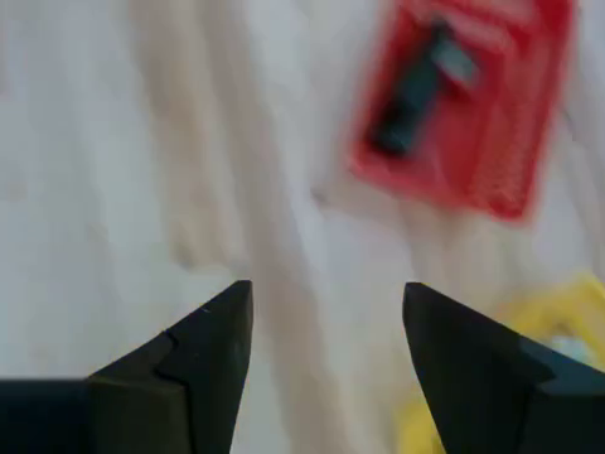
1. Estimate the distance that separates the black bar @ column 414, row 83 and the point at column 101, row 317. Report lengths in cm. Number only.
25.1
2. I'd like the distance from the camera to the point at column 265, row 366. Report lengths in cm. Number only.
26.3
3. Which is the far one, the point at column 567, row 106 or the black bar @ column 414, row 83?
point at column 567, row 106
4. How far is the point at column 103, row 363 from me, looking through this camera, in cm? Number only.
25.0
5. Tell me if the point at column 172, row 265 is nearer to the camera than 40 cm. (yes/no)
yes
6. What's farther from the viewpoint: the point at column 101, row 317 or the point at column 367, row 59?
point at column 367, row 59
7. Distance of the point at column 294, row 28 from camera < 13 cm? (yes/no)
no
